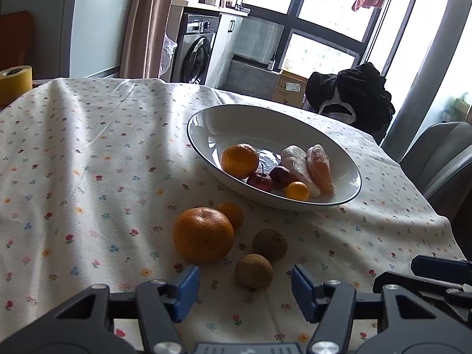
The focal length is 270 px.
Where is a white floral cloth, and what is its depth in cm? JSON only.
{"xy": [78, 182], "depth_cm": 20.8}
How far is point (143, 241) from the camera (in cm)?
19.6
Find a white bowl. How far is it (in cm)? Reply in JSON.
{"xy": [214, 128], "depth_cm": 32.1}
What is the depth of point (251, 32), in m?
2.430
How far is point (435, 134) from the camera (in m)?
1.008
